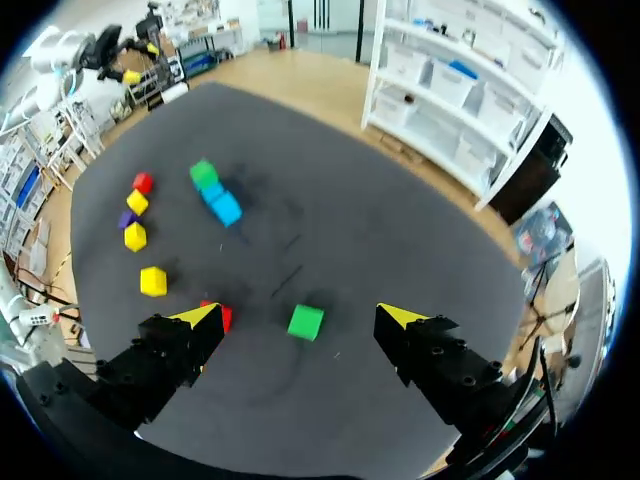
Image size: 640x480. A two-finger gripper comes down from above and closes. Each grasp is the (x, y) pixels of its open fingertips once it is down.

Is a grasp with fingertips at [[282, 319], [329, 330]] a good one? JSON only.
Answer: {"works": true}

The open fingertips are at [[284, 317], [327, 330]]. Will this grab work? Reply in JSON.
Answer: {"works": true}

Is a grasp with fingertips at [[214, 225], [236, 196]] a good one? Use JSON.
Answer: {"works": true}

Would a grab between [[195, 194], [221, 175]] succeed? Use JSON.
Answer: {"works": true}

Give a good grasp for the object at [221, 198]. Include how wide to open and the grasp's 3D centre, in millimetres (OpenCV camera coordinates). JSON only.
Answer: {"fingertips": [[204, 212], [214, 168]], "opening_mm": 90, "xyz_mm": [-151, -69, 301]}

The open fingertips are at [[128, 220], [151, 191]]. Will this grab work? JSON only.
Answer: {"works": false, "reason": "blocked"}

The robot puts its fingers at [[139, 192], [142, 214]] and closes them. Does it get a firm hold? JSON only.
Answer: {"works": false, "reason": "blocked"}

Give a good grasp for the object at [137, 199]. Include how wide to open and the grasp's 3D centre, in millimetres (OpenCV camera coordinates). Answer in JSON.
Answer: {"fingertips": [[126, 209], [155, 202]], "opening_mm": 87, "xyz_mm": [-325, -53, 317]}

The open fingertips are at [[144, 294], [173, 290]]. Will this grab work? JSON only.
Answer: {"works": true}

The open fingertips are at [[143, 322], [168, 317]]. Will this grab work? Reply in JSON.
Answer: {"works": false, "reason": "misses"}

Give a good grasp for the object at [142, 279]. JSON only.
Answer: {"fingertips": [[158, 261], [159, 309]]}

